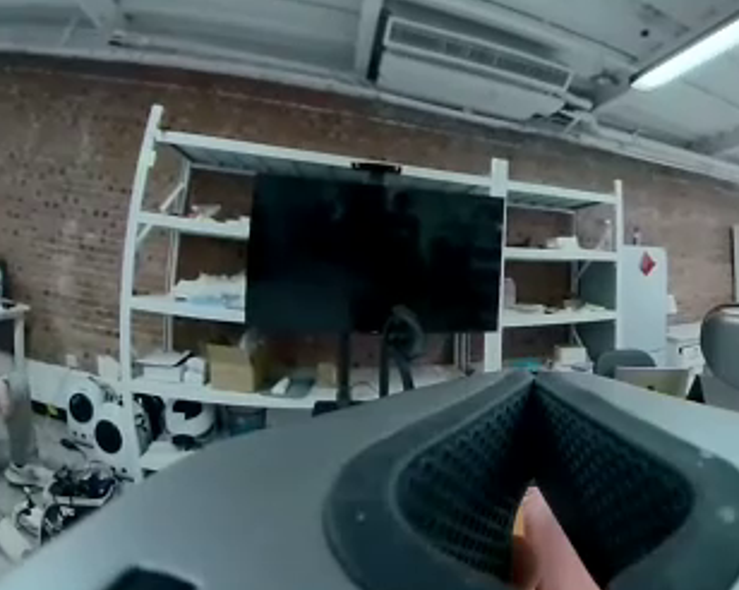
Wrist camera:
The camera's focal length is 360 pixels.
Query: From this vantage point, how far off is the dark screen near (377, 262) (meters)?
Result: About 1.71 m
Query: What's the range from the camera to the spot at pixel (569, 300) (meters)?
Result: About 2.27 m
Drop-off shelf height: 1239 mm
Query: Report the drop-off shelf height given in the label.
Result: The drop-off shelf height is 1239 mm.
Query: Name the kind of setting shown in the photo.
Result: A workshop or lab space
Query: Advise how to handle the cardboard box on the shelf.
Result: Grip it gently, without crushing its sides
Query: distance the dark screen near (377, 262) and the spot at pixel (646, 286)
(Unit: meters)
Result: About 1.95 m
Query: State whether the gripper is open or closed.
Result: The gripper's fingers are touching at their tips, so it looks closed.
